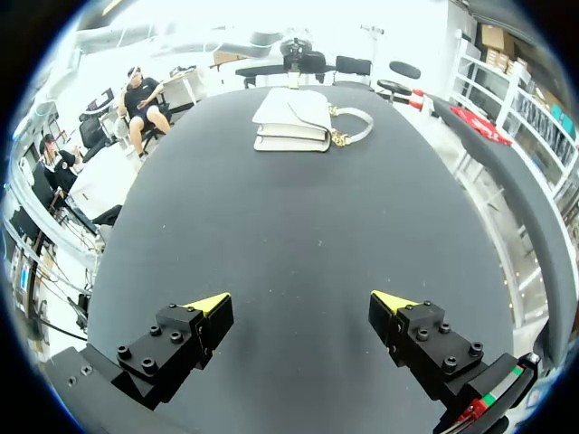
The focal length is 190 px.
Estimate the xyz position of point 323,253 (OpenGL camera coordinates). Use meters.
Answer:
(0.026, -0.033, -0.213)

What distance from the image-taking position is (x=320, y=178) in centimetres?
28.1

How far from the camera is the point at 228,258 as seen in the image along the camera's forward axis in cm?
20.7

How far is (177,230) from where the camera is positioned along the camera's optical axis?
0.746 feet

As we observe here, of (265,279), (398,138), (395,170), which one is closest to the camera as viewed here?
(265,279)

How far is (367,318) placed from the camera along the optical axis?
170 mm

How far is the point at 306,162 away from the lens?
30.3cm

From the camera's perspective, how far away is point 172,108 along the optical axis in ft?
7.58

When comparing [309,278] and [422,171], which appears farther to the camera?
[422,171]

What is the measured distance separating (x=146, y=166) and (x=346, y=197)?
0.43 m

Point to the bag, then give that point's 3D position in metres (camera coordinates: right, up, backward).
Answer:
(291, 120), at (-0.014, 0.169, -0.279)

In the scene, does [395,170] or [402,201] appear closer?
[402,201]

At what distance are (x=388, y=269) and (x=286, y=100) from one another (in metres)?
0.34

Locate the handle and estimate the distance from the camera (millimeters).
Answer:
[353,122], 399 millimeters

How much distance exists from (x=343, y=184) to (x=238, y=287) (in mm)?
199

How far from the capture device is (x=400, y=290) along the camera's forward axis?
0.609ft

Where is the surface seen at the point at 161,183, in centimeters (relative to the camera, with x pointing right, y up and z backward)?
(-25.9, 7.6, -28.3)

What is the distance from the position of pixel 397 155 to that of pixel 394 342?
35.3 cm

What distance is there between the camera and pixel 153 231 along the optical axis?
22.4 centimetres
